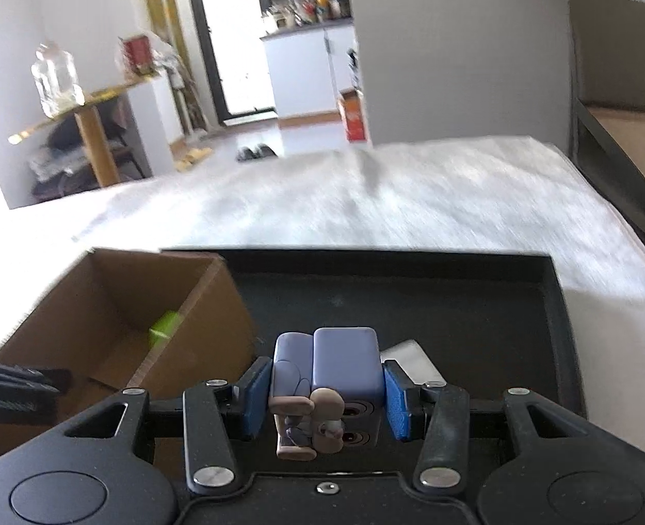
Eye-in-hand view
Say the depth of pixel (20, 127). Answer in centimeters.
131.6
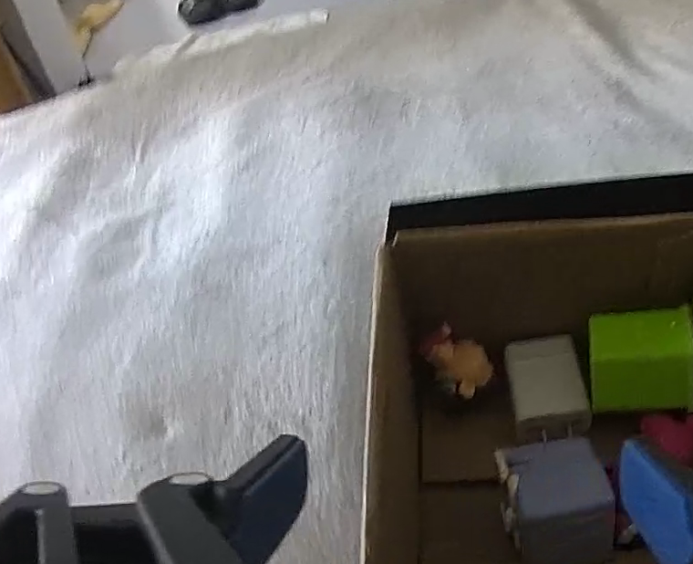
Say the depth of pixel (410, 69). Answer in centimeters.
61.1
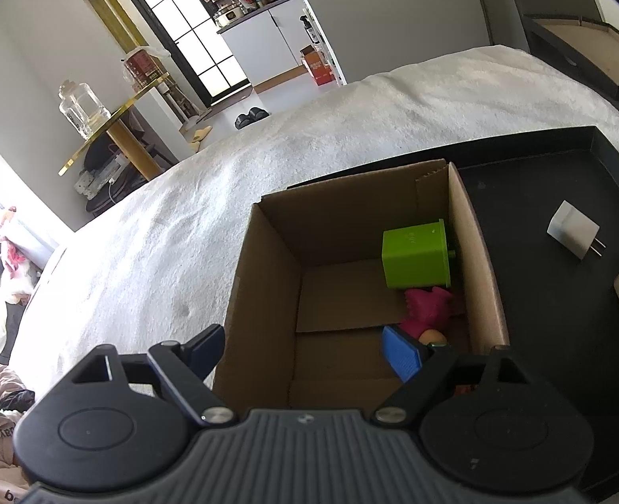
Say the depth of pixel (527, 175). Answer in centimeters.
24.4
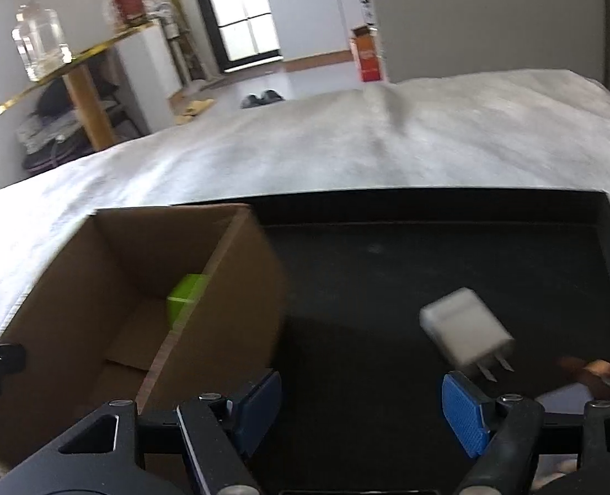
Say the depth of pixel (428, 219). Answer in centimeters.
32.1
